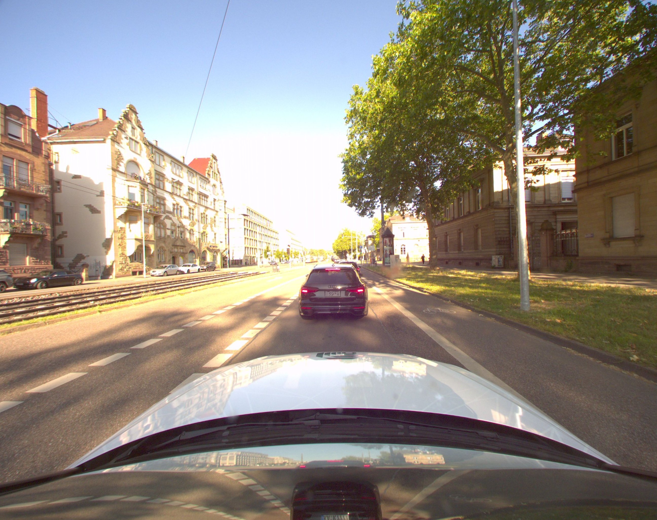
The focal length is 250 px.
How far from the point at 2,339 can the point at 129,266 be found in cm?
3189

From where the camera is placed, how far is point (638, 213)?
1128 centimetres

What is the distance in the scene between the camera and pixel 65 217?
28.6 meters

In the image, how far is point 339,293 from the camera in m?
6.01

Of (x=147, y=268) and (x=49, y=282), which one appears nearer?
(x=49, y=282)

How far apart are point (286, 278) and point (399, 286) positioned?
9.70 metres

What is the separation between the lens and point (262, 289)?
12.9m

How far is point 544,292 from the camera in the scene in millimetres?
7947

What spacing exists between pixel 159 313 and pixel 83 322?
61.5 inches

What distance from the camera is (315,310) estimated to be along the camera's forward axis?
6013 millimetres

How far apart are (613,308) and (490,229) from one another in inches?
750

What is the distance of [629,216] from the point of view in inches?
465

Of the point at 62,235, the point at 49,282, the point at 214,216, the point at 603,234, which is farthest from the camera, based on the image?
the point at 214,216

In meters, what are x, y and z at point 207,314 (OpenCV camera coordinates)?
(-3.64, 1.59, 7.15)

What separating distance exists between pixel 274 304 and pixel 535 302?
312 inches

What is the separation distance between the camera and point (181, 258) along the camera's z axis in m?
42.0

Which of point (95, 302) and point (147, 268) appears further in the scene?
point (147, 268)

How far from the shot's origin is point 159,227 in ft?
120

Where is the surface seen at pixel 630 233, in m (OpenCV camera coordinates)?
(14.26, -1.16, 11.81)

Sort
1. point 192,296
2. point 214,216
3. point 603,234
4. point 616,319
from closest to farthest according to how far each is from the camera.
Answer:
point 616,319, point 192,296, point 603,234, point 214,216

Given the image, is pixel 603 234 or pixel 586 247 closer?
pixel 603 234

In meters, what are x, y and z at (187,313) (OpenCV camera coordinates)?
(-4.24, 1.59, 7.14)

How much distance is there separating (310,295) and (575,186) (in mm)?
17320
